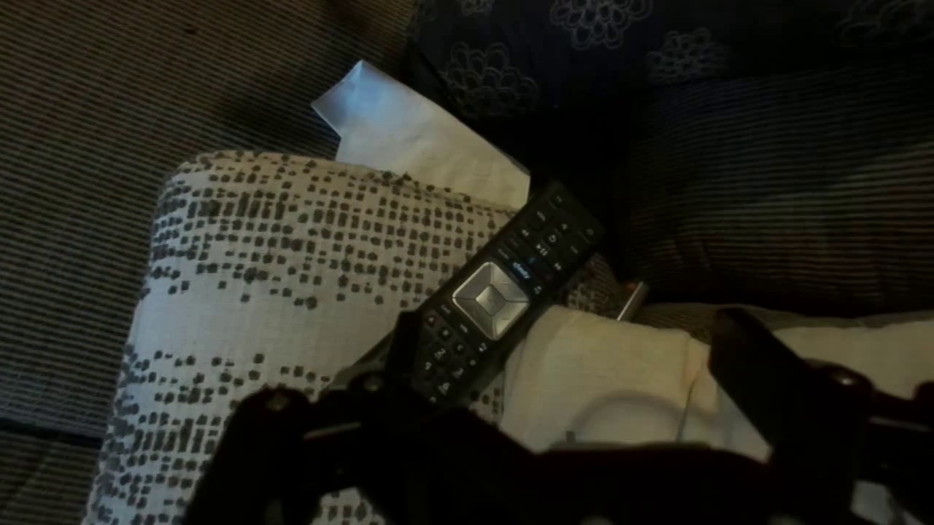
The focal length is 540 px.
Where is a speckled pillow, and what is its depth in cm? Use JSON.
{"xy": [306, 245], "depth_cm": 28.4}
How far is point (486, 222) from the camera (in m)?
0.324
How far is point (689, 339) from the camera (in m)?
0.289
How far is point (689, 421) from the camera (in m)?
0.254
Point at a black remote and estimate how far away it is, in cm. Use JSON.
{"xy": [481, 312], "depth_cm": 27.8}
